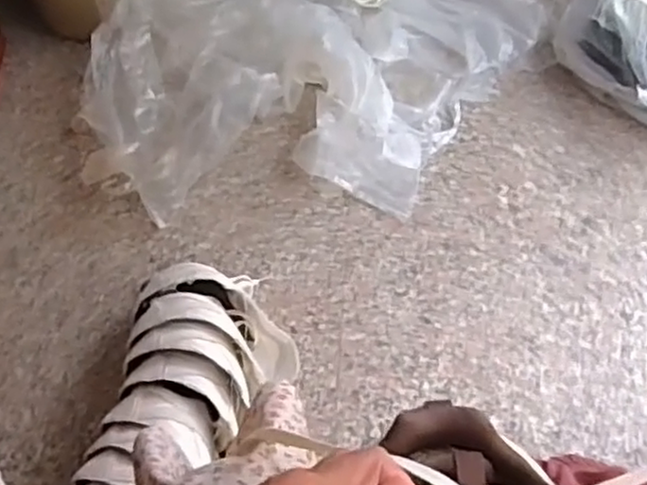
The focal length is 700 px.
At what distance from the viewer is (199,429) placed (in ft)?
2.383

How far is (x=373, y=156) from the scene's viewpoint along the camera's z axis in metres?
0.987

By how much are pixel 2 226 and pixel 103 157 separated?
0.567ft

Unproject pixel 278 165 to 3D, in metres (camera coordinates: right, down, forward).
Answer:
(-0.066, -0.113, 1.032)

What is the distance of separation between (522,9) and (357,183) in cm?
43.4

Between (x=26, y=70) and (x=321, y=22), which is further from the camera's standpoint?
(x=26, y=70)

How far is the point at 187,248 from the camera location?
3.206 ft

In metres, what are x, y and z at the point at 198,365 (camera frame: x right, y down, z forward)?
(-0.134, 0.132, 0.754)

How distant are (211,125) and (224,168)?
68 mm

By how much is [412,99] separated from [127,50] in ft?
1.493

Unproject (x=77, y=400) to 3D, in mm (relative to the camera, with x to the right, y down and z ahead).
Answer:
(-306, 196, 877)

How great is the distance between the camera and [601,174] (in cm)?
98.9

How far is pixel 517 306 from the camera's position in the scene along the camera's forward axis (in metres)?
0.893

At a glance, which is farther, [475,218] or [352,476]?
[475,218]

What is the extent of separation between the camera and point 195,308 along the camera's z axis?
814 mm

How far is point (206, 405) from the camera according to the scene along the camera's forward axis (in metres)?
0.742

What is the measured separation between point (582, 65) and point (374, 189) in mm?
386

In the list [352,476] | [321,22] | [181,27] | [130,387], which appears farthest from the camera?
[181,27]

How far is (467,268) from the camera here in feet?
3.044

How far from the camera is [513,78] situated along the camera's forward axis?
3.609 feet

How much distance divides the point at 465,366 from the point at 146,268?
448 millimetres

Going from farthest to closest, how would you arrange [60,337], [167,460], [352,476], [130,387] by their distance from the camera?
[60,337], [130,387], [167,460], [352,476]

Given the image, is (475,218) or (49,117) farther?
(49,117)
